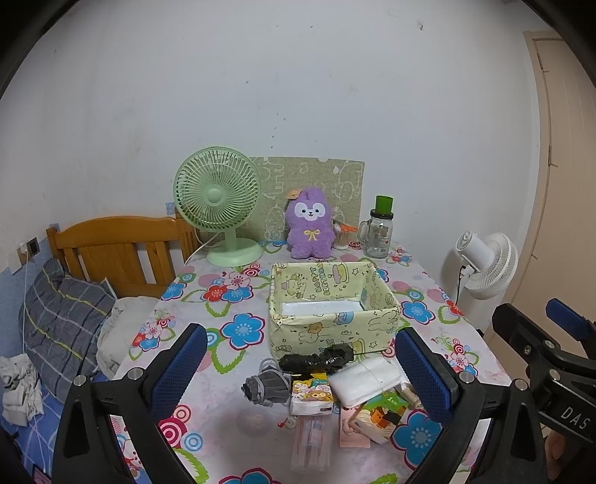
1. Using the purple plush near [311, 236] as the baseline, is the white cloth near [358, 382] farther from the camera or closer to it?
closer
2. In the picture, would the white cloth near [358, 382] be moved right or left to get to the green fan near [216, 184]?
left
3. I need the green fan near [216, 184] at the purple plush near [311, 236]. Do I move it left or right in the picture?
right
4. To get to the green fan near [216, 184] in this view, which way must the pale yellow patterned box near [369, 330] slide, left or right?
left
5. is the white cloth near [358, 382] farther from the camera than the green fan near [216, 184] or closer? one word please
closer
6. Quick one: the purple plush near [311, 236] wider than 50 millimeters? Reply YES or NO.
YES
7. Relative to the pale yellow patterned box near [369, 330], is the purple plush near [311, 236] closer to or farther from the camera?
farther
